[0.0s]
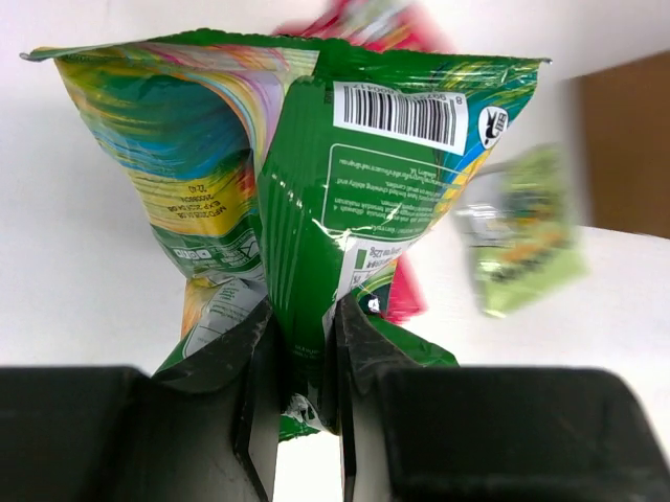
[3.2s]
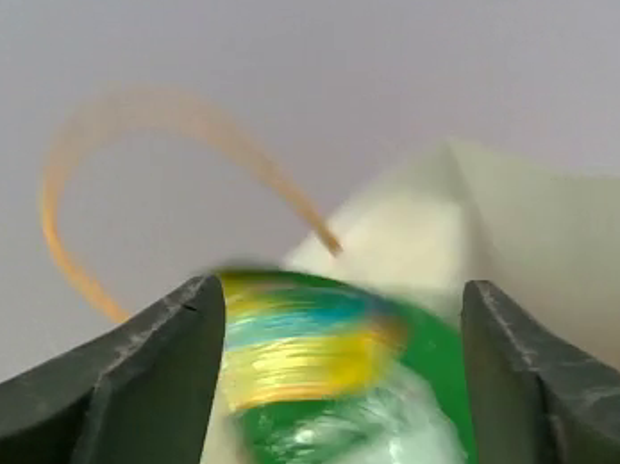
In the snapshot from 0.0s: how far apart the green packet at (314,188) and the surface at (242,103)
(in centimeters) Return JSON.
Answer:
{"answer_cm": 2.7}
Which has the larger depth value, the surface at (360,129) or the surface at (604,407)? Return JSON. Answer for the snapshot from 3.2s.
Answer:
{"answer": "surface at (360,129)"}
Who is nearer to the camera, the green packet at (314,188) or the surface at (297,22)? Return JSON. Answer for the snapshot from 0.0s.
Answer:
{"answer": "green packet at (314,188)"}
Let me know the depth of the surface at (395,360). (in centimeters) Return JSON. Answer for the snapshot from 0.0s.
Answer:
{"answer_cm": 7.9}
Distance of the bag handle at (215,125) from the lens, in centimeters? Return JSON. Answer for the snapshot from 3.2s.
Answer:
{"answer_cm": 39.9}
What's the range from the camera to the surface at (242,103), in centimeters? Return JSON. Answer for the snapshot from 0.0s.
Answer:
{"answer_cm": 9.7}
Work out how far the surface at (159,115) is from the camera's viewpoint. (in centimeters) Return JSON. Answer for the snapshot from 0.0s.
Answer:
{"answer_cm": 10.3}
